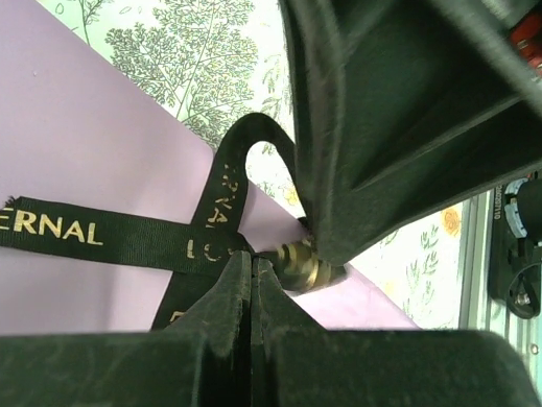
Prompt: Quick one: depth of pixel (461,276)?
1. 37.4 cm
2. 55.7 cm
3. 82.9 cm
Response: 1

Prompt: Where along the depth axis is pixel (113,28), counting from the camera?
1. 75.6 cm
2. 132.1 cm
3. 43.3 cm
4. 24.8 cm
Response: 4

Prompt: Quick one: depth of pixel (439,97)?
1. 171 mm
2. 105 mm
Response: 2

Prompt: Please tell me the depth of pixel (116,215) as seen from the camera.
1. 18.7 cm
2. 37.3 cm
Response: 1

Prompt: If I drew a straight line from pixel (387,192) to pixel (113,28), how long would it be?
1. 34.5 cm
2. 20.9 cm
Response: 2

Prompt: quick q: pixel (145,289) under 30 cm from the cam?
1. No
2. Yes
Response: 2

